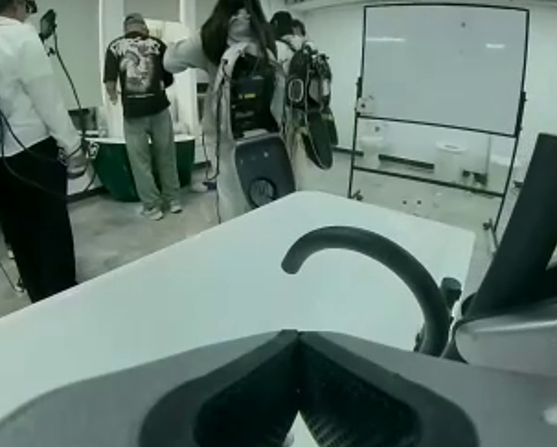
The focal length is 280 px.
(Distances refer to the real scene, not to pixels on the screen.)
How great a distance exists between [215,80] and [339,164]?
2.731 meters

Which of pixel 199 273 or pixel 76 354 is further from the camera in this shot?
pixel 199 273

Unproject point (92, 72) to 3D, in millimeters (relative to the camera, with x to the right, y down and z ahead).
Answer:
(-1913, -1490, 2300)

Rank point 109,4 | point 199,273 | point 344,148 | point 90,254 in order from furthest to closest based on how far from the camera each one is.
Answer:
point 344,148 > point 109,4 > point 90,254 > point 199,273

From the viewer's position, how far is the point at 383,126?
3.530 m

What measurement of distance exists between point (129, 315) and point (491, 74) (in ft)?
7.198

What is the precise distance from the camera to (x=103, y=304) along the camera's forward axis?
587 mm

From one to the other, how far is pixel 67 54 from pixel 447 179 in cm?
428.8

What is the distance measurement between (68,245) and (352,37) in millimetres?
4135

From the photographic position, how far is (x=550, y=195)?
94mm

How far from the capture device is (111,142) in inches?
82.92

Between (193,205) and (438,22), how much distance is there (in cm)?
239.6

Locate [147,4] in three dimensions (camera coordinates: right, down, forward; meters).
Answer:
(-1.465, -2.349, 2.355)

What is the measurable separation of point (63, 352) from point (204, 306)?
1.021ft

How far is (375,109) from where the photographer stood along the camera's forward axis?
1.893 metres

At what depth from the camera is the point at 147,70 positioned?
1.688 metres

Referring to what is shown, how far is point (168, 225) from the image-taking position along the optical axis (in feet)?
6.811

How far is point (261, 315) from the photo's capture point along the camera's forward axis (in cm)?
57.3

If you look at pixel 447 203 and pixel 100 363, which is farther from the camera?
pixel 447 203

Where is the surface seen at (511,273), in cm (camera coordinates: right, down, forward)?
(11.5, 2.7, 11.2)

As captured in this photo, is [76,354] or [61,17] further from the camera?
[61,17]

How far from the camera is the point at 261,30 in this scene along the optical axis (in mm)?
1067

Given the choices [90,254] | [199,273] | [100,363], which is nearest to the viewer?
[100,363]
